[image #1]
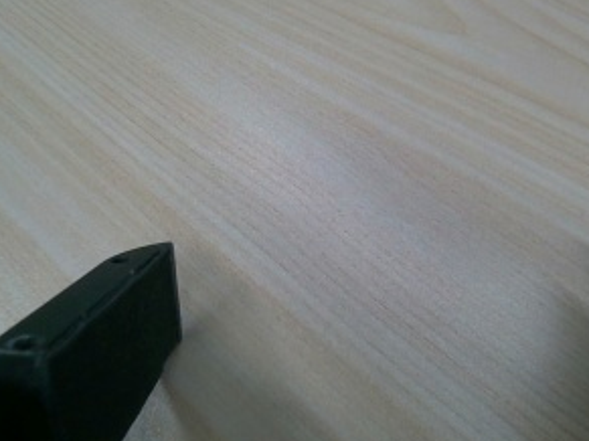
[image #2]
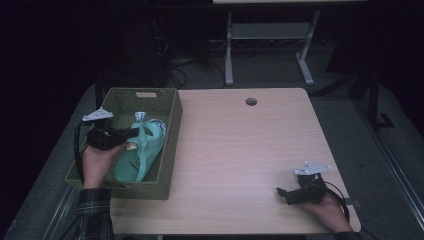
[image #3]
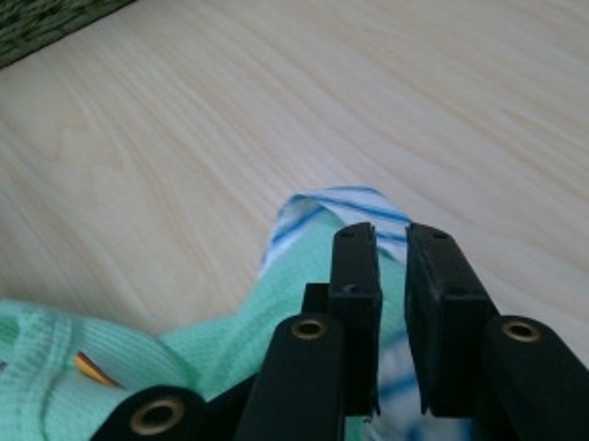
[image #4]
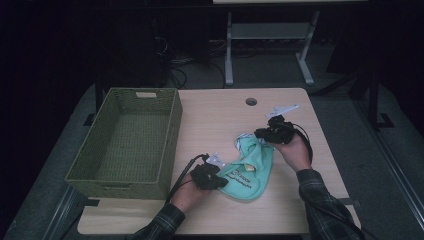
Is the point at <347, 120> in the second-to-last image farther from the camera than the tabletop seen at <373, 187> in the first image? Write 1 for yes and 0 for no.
1
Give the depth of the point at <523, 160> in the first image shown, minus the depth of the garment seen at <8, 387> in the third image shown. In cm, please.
-3.2 cm
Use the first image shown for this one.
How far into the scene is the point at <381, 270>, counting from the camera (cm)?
10.2 cm
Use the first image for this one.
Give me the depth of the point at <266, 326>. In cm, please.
9.9 cm
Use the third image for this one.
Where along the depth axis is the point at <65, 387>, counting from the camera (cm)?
13.7 cm
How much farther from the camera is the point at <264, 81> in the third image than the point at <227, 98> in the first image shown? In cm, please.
12.2 cm
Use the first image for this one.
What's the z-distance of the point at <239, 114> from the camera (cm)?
12.8 cm
